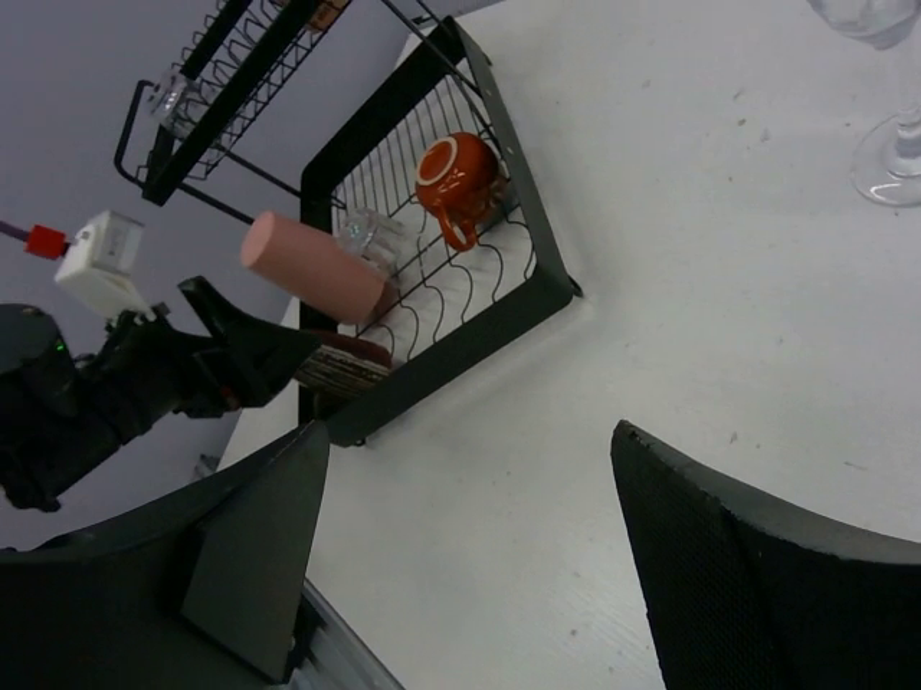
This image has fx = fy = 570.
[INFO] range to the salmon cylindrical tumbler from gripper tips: 44.1 centimetres
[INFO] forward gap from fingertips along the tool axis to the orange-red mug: 34.5 centimetres
